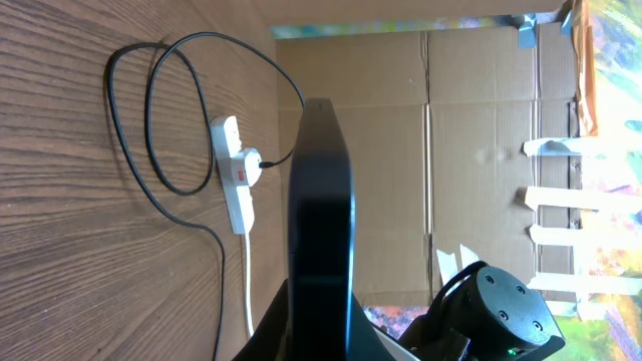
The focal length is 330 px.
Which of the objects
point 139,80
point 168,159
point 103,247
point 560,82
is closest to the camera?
point 103,247

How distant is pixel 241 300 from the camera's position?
1.962 feet

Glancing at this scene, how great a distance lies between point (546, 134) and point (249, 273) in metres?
0.896

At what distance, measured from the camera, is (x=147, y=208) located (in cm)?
33.3

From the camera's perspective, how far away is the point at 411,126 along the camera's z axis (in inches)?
37.65

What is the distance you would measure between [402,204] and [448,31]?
52.1cm

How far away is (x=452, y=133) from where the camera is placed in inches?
37.37

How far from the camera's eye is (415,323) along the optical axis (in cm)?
27.8

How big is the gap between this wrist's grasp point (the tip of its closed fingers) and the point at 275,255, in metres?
0.790

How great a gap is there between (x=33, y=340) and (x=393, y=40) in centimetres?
99.2

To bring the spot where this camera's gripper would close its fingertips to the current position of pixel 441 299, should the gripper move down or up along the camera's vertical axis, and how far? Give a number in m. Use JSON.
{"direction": "down", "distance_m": 0.058}

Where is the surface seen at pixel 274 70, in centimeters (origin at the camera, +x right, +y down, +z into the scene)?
(-13.7, -31.8, 93.6)

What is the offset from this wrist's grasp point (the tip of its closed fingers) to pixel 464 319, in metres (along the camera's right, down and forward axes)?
(0.100, 0.062, 0.128)

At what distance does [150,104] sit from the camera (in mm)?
345

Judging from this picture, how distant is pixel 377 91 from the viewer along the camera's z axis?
3.155 feet

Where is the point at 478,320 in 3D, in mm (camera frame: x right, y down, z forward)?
(104, 92, 214)

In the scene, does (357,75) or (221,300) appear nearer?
(221,300)

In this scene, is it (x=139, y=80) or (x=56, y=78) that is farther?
(x=139, y=80)

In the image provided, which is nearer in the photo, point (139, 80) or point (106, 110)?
point (106, 110)

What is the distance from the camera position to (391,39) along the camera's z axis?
0.957 m

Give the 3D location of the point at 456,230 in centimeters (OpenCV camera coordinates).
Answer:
(39.9, 14.5, 96.1)

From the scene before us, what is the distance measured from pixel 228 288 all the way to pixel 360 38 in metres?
0.784

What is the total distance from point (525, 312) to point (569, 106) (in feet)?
3.120

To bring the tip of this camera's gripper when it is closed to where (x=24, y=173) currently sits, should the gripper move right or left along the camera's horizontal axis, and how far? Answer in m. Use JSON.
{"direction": "left", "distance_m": 0.190}

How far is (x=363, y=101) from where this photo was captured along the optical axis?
37.99 inches

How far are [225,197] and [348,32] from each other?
671mm

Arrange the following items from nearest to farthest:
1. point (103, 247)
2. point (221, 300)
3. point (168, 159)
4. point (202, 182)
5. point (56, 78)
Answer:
point (56, 78) < point (103, 247) < point (168, 159) < point (202, 182) < point (221, 300)
